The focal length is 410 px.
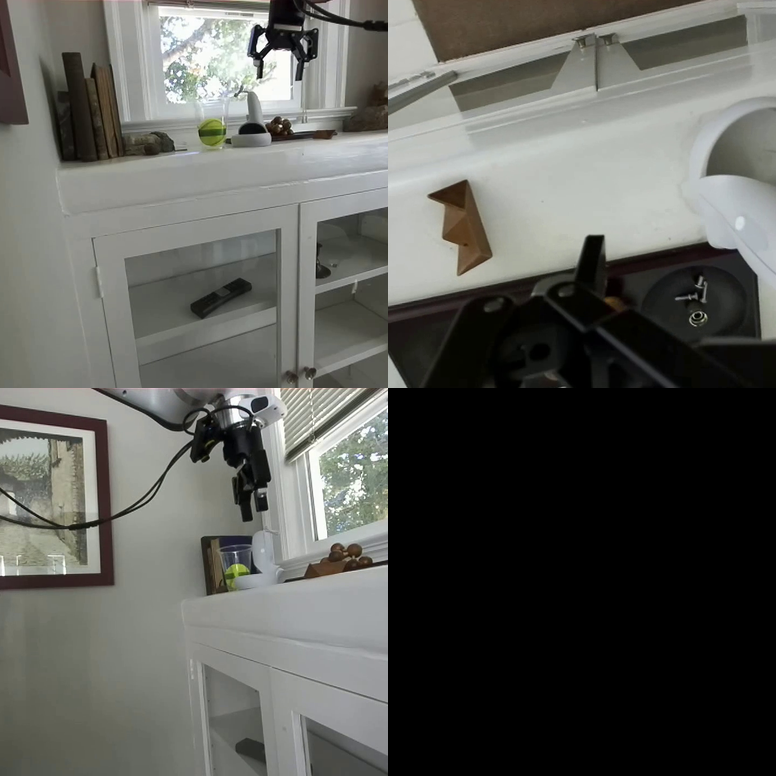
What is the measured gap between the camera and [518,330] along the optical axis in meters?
0.11

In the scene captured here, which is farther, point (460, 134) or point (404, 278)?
point (460, 134)

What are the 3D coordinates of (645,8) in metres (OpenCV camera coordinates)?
(0.217, -0.634, 1.386)

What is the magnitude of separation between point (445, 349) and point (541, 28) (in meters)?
1.45

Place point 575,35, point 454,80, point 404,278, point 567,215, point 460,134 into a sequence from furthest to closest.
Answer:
point 575,35 → point 454,80 → point 460,134 → point 404,278 → point 567,215

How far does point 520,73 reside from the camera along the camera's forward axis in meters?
1.10

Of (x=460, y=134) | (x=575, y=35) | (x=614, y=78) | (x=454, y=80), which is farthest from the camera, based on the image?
(x=575, y=35)

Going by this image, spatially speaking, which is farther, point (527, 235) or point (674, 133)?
point (527, 235)

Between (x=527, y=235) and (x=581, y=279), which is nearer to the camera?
(x=581, y=279)

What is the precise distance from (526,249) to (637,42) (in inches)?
44.28

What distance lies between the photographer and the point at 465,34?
1.43 metres

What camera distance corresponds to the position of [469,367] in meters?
0.09

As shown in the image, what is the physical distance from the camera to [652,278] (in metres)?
0.32

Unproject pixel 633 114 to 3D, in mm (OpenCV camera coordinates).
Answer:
(37, -55, 284)

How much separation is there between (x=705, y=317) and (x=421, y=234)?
227mm

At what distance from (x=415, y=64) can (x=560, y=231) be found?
1365 millimetres

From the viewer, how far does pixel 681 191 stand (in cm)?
29.9

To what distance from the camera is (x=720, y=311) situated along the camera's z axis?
330 mm

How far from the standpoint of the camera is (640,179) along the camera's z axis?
295 mm

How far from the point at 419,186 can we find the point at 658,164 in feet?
0.54

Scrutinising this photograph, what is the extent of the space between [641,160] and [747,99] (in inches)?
3.26

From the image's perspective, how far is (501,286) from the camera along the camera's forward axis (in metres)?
0.33

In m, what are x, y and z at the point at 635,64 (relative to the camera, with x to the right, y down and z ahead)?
(0.068, -0.162, 0.511)
